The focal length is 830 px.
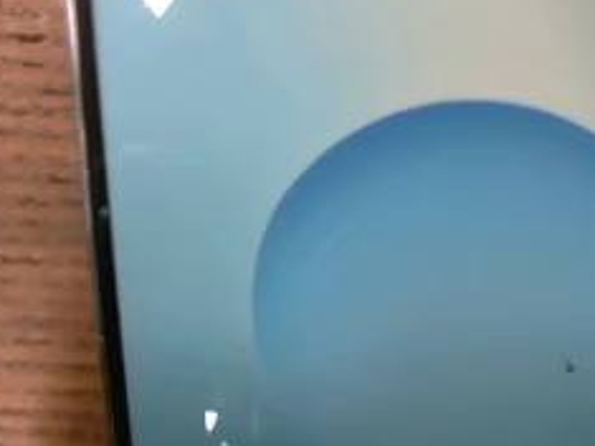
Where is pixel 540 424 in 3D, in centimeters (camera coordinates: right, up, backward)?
(2.6, -2.1, -8.4)

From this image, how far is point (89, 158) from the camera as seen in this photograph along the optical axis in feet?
0.28

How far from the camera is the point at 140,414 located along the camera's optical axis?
0.09m

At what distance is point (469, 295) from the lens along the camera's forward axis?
8.0 centimetres

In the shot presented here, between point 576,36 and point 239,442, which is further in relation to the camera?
point 239,442

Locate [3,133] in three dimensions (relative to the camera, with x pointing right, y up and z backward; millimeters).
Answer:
(-28, 9, -87)

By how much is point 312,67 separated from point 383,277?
21mm

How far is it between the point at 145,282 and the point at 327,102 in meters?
0.03

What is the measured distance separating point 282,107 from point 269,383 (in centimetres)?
2.9

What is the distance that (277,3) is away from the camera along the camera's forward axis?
75 millimetres

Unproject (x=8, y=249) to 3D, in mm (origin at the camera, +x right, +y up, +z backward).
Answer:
(-29, -3, -91)

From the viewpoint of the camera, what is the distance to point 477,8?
0.234 feet

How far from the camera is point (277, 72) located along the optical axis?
0.08 metres

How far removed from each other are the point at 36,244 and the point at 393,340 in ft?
0.12

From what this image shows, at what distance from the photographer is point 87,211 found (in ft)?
0.29

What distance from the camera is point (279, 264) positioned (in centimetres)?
8.3

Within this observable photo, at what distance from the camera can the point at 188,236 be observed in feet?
0.28
